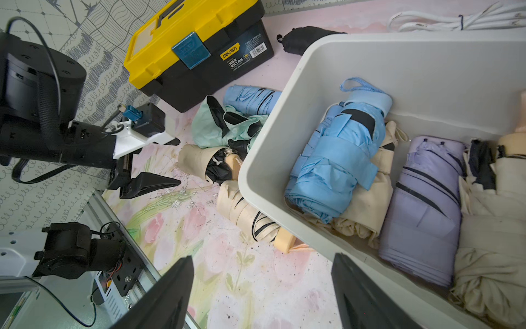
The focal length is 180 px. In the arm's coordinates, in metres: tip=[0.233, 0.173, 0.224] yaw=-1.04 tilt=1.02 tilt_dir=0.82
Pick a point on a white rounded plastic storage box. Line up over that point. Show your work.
White rounded plastic storage box: at (275, 114)
Spot straight below the gripper: (321, 267)
Offset right in the image ≈ -0.011 m
Offset up in the image ≈ 0.148 m
Image right, in the arm's axes = (cos(yaw), sin(yaw)) = (cos(-1.04), sin(-1.04)) = (0.506, -0.862)
Image up, in the arm's axes = (-sin(yaw), cos(yaw)) = (0.862, 0.506)
Move = offset right × image right + offset up × image up = -0.011 × (0.506, -0.862) + 0.148 × (0.862, 0.506) = (0.122, 0.084) m
New position = tip + move = (0.233, 0.173) + (0.122, 0.084) = (0.355, 0.257) m
Distance to move = √(0.122² + 0.084²) = 0.148 m
Lined up before the move (within 0.02 m)? 0.148 ≥ 0.02, so no
